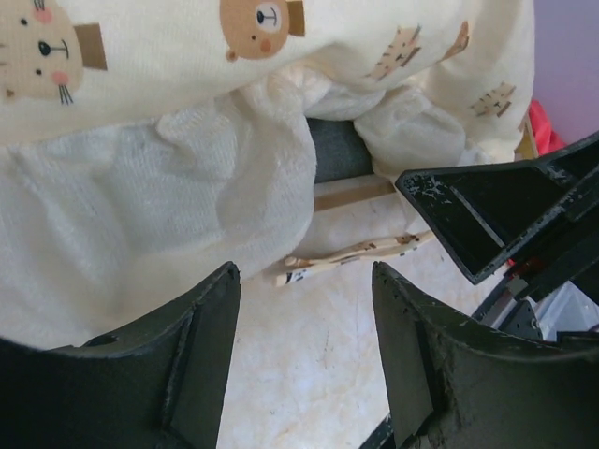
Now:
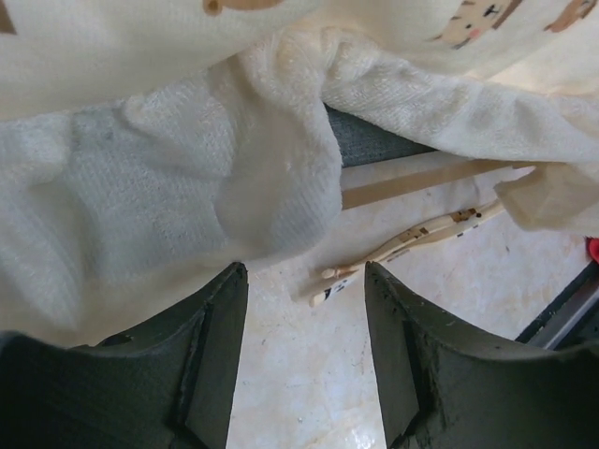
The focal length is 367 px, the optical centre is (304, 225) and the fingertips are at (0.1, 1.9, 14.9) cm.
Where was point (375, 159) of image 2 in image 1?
[330, 178]
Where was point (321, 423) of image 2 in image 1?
[291, 414]
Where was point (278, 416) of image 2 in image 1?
[253, 409]
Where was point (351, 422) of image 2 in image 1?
[317, 414]
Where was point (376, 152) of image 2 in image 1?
[331, 172]
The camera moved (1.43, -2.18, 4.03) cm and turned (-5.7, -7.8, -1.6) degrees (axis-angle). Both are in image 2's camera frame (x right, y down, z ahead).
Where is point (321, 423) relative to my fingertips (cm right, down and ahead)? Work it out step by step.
In image 1: (291, 414)
Lens distortion: small
Corrected for the turn = (291, 414) rotated by (5.7, 7.8, 1.6) degrees = (336, 371)
Shift in y = 371 - 423 = -52 px
Pixels from centre = 371 - 225 = 146 px
Depth = (focal length · move down - pixels from centre · move ahead) / shift = (367 · (-2.18) - 146 · 4.03) / (-52) = (-800.06 - 588.38) / (-52) = -1388.44 / (-52) = 26.7 cm
Right of the camera ≈ 1.3 cm
Down from the camera ≈ 14.6 cm
Offset = (right, down, depth) - fingertips = (1.3, 14.6, 26.7) - (0.1, 1.9, 14.9) = (1.2, 12.7, 11.8) cm
Would closing now pinch that exact spot? no
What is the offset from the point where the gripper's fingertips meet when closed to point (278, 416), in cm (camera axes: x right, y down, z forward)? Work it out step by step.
In image 1: (253, 409)
Lens distortion: small
Corrected for the turn = (253, 409) rotated by (5.7, 7.8, 1.6) degrees = (300, 363)
Shift in y = 363 - 416 = -53 px
Pixels from centre = 363 - 225 = 138 px
Depth = (focal length · move down - pixels from centre · move ahead) / shift = (367 · (-2.18) - 138 · 4.03) / (-53) = (-800.06 - 556.14) / (-53) = -1356.2 / (-53) = 25.6 cm
Right of the camera ≈ -1.8 cm
Down from the camera ≈ 13.5 cm
Offset = (right, down, depth) - fingertips = (-1.8, 13.5, 25.6) - (0.1, 1.9, 14.9) = (-1.9, 11.6, 10.7) cm
Would closing now pinch that exact spot? no
